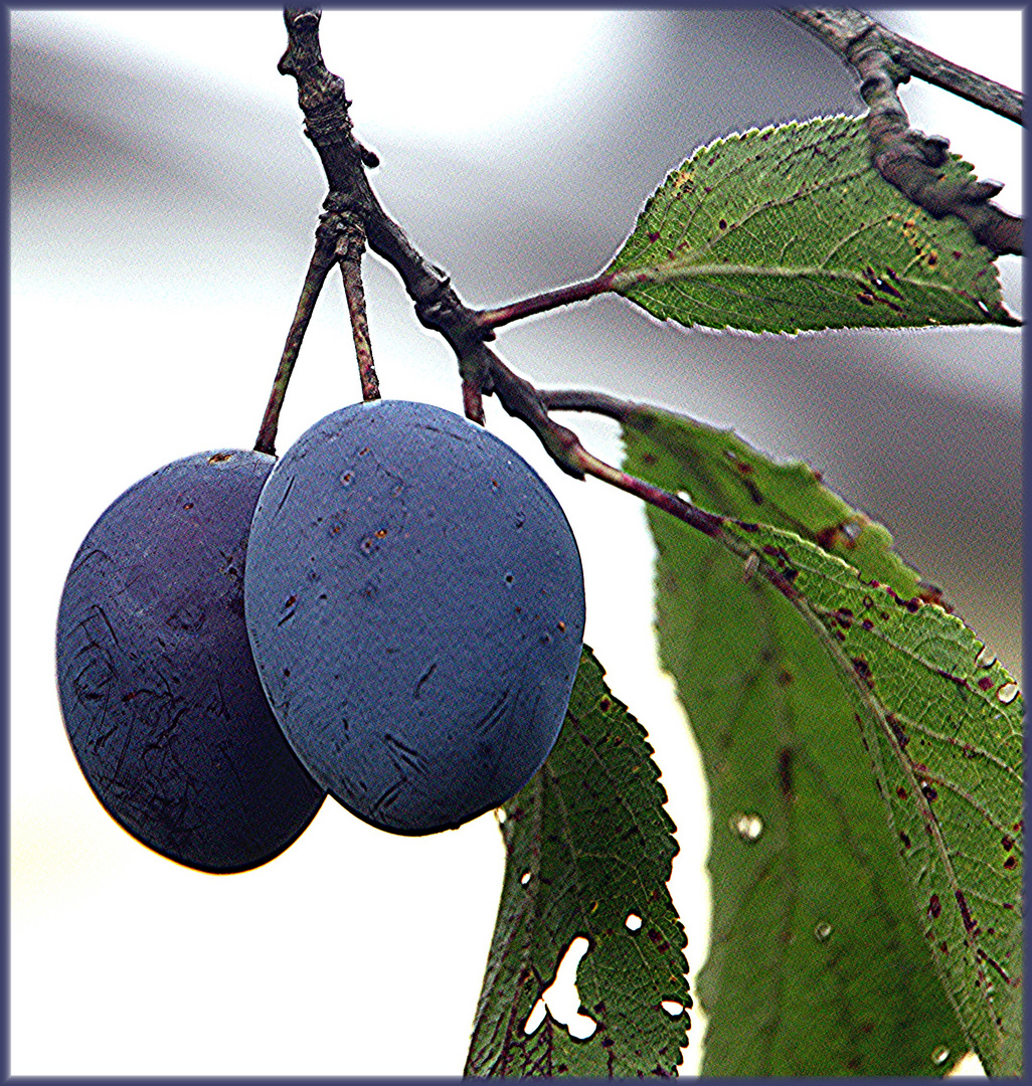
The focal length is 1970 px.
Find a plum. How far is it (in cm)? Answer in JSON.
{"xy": [414, 611], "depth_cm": 17.7}
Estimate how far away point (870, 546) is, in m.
0.236
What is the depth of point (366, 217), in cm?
19.8
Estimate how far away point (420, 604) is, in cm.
17.7
